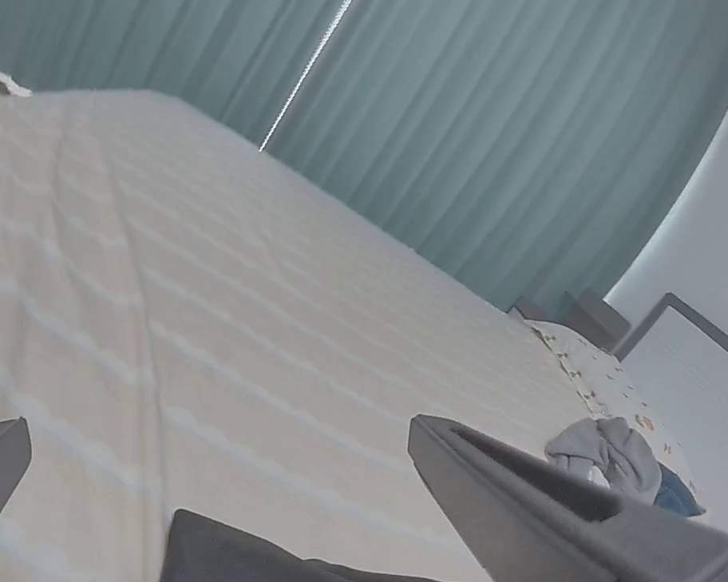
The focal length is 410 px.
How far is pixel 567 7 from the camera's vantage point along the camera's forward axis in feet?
4.66

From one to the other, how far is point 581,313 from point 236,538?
6.484 feet

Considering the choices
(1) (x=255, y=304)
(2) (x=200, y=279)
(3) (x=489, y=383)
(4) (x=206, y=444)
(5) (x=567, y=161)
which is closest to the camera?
(4) (x=206, y=444)

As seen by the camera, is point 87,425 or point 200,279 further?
point 200,279

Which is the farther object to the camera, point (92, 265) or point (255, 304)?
point (255, 304)

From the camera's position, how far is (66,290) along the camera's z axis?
0.29 metres

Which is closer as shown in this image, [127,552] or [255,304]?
[127,552]

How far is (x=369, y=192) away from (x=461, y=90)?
540 mm

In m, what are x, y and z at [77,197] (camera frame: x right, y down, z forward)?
(-0.327, -0.104, 0.390)

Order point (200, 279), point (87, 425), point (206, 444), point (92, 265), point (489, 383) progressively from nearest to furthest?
point (87, 425), point (206, 444), point (92, 265), point (200, 279), point (489, 383)

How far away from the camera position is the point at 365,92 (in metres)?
1.51

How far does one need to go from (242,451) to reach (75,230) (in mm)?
278

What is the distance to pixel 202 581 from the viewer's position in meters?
0.20

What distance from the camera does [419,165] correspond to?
165.3 centimetres

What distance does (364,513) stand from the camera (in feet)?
1.18

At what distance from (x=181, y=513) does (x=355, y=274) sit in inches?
25.48

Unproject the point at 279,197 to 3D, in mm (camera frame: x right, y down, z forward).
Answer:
(-192, -219, 945)

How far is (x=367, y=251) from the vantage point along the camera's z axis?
3.427 ft

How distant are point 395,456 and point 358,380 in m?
0.11

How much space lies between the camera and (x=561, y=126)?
162.7 cm

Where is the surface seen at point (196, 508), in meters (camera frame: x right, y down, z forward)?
(-0.101, 0.150, 0.249)

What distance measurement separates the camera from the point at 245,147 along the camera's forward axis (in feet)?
3.86

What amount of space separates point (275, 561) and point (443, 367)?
0.55m
